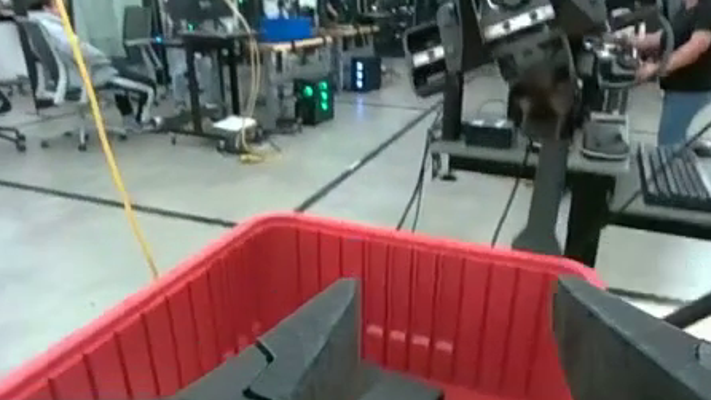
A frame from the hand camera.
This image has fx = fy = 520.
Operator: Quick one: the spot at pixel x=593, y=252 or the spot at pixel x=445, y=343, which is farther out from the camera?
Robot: The spot at pixel x=593, y=252.
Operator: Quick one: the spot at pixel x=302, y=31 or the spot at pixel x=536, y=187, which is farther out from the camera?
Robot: The spot at pixel x=302, y=31.
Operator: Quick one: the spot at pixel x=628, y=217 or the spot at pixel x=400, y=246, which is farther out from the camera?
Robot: The spot at pixel x=628, y=217.
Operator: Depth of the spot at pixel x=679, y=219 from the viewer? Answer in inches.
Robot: 41.9 inches.
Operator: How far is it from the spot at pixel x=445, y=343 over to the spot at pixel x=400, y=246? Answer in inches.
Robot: 5.7 inches.
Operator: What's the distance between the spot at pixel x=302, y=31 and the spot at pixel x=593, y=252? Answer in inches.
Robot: 198.1 inches.
